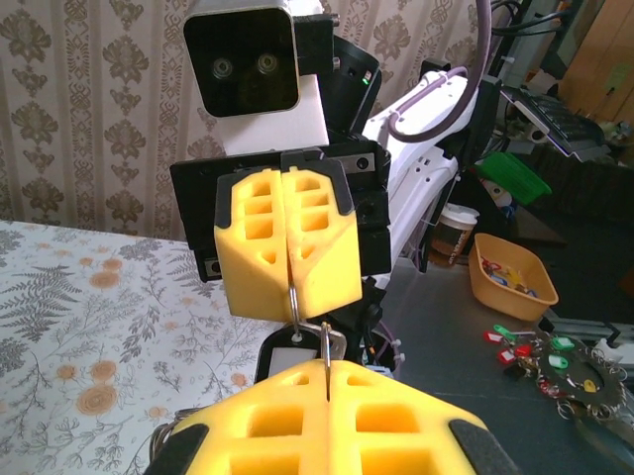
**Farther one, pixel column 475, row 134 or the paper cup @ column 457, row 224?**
The paper cup @ column 457, row 224 is the farther one.

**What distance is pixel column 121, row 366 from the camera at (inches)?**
Depth: 18.7in.

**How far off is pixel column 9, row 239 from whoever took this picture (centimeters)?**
Estimated at 61.8cm.

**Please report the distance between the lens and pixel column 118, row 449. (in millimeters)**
Roughly 394mm from the viewpoint.

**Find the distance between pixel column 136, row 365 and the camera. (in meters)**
That's 0.483m.

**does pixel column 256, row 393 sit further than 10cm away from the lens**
no

